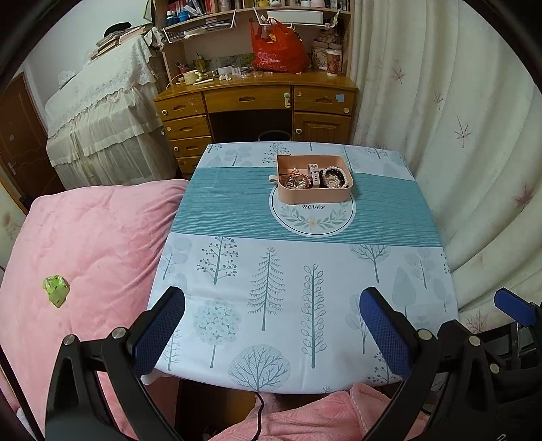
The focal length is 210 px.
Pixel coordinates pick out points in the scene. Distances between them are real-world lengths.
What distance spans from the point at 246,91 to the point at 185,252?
934 mm

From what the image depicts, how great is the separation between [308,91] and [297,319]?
3.434ft

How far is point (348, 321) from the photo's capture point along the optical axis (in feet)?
1.056

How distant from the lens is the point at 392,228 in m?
0.422

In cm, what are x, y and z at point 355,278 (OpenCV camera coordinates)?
(16.4, 9.2, 36.7)

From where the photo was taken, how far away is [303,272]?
38.1 cm

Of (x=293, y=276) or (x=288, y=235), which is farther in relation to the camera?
(x=288, y=235)

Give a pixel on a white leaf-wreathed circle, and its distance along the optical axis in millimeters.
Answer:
(313, 216), 452 millimeters

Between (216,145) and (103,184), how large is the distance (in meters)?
1.436

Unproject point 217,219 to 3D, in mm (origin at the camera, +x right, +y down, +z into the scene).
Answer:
(-119, -23, 464)

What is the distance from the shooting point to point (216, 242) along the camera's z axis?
43.0 cm

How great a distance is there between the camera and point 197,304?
0.355 metres

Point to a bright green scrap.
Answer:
(56, 288)

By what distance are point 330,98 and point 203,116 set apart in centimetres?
73.1

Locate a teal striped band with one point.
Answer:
(220, 210)

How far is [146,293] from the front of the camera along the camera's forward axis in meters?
0.510

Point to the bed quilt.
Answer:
(85,244)

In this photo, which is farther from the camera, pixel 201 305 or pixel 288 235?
pixel 288 235

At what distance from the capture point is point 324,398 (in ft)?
0.688

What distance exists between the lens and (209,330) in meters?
0.327

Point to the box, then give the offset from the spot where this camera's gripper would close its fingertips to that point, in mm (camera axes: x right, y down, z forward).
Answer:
(315,195), offset (102, -111, 322)

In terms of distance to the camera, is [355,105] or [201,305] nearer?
[201,305]
